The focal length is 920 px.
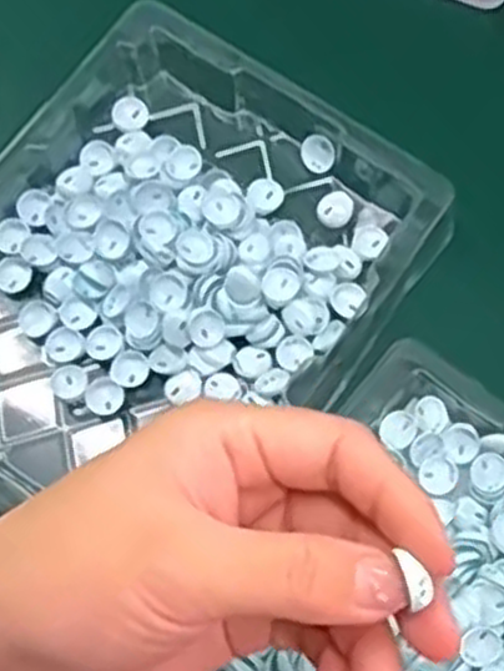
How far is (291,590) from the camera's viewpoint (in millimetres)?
203

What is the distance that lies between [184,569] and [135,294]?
209mm

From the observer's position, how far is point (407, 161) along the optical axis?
0.41 meters

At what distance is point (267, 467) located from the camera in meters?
0.23

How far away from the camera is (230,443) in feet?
0.75

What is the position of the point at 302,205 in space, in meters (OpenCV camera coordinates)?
(0.024, -0.056, 0.433)

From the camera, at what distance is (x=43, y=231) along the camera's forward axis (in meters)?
0.43

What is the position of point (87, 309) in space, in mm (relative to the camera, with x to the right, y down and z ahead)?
(-69, -9, 411)

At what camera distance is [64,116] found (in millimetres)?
433

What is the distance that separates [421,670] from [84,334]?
0.657ft

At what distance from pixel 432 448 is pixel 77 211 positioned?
7.38 inches

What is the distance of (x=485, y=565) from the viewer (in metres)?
0.34

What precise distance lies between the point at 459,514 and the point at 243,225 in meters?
0.15

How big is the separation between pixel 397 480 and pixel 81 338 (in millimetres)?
222

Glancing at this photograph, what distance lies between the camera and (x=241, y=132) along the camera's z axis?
0.46m

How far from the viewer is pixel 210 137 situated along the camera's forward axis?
457 millimetres

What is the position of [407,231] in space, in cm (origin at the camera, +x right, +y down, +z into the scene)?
(6.7, -4.3, 40.7)
